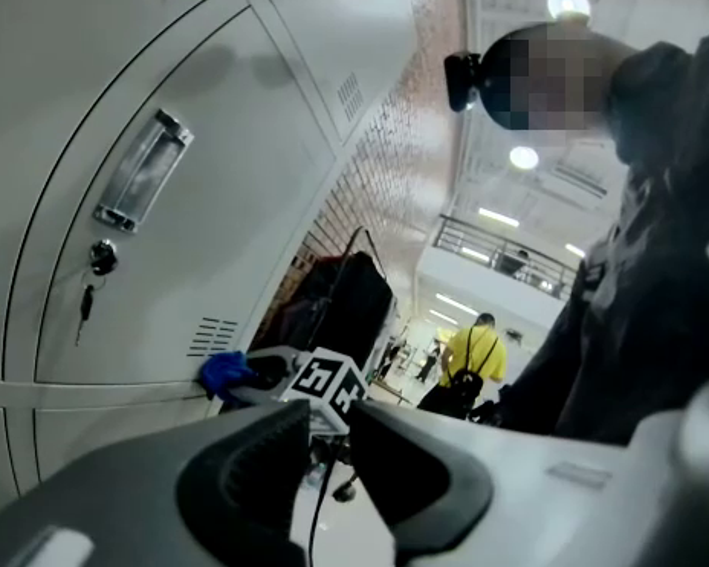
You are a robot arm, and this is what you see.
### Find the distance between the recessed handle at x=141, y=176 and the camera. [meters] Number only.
0.14

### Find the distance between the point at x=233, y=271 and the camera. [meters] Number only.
0.27

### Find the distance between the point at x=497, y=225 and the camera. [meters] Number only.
4.76

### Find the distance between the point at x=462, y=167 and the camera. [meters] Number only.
4.39

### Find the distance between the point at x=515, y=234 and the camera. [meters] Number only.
4.65

